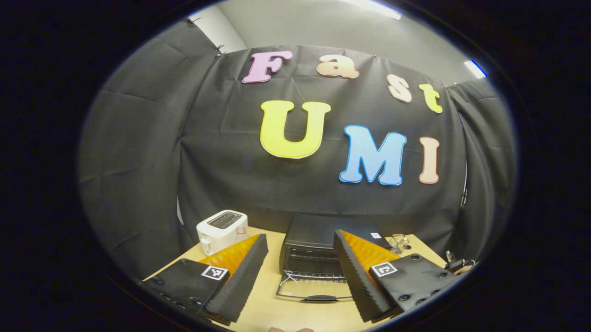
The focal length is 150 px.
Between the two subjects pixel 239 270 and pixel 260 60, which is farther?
pixel 260 60

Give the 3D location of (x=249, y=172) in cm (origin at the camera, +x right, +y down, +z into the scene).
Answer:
(-23.1, 1.4, 71.2)

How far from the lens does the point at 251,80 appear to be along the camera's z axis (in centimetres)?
71.6

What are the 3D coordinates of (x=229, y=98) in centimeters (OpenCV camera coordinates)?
(-38.5, -47.2, 71.1)

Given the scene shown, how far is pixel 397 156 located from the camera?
636 mm

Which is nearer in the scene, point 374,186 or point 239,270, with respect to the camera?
point 239,270

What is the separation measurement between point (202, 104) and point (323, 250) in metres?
1.03

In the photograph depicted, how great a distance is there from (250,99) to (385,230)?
1139 millimetres

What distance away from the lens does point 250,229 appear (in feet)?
2.39

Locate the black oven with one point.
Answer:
[323,254]

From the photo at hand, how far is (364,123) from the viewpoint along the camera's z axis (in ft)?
2.14

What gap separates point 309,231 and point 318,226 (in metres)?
0.06

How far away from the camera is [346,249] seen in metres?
0.10

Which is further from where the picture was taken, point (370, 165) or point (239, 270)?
point (370, 165)

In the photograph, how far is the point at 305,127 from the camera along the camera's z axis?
700mm

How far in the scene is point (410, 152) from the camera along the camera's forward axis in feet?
2.04

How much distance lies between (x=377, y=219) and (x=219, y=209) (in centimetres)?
90.2

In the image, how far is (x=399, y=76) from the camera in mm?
578
